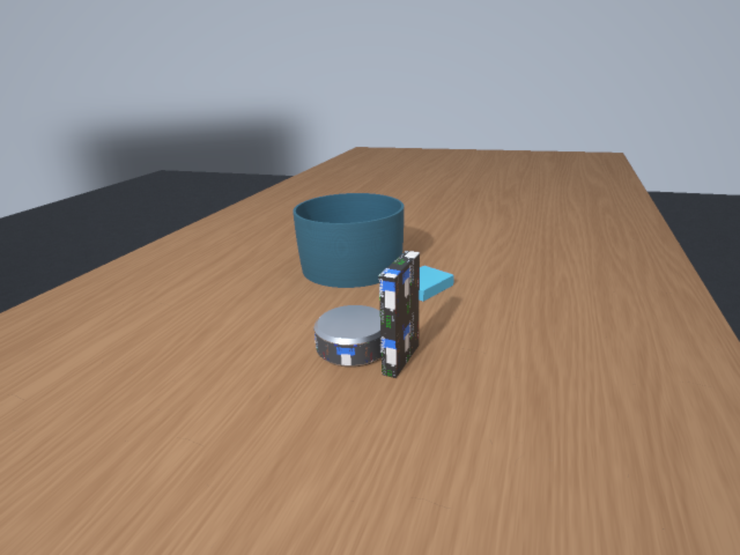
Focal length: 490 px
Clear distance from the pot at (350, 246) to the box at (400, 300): 16 centimetres
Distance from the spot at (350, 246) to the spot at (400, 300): 22 centimetres
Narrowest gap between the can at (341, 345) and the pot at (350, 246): 12 centimetres
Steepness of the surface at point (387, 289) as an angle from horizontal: 90°
